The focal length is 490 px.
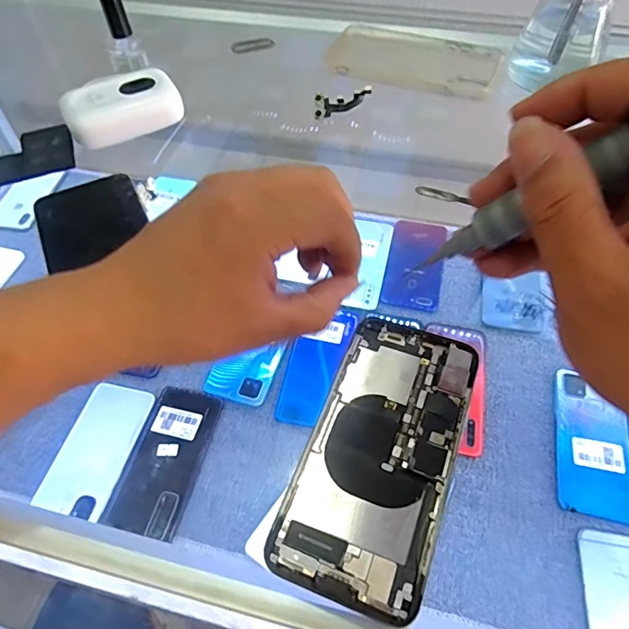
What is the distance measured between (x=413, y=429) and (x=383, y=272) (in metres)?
0.423

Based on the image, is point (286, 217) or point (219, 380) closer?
point (286, 217)

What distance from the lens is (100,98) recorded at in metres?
0.390

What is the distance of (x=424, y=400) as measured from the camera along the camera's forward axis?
25.2 centimetres

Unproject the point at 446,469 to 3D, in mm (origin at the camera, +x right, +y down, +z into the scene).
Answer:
(63, 74, 232)

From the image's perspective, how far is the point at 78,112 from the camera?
1.237 feet

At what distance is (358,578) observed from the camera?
20.9cm

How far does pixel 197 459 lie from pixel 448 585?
0.273m

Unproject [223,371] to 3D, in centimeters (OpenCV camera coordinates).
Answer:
(-10.7, 6.7, 57.3)

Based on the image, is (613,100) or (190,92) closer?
(613,100)

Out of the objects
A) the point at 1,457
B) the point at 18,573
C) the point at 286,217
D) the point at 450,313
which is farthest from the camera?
the point at 18,573

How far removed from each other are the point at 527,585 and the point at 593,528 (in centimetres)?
8.8

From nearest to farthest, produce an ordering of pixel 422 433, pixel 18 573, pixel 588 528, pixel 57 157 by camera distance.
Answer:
pixel 422 433
pixel 57 157
pixel 588 528
pixel 18 573

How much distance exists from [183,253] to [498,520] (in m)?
0.425

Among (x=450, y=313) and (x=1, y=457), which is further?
(x=450, y=313)

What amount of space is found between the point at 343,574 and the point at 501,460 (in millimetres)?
354

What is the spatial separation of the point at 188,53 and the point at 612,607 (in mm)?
1103

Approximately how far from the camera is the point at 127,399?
55.6cm

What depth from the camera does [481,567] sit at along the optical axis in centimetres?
45.4

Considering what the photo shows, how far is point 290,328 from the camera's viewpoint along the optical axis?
0.794ft

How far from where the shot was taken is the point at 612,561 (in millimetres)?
447

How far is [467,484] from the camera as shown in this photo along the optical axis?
500 millimetres

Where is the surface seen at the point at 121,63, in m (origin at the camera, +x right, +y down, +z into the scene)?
(-0.169, -0.220, 0.431)
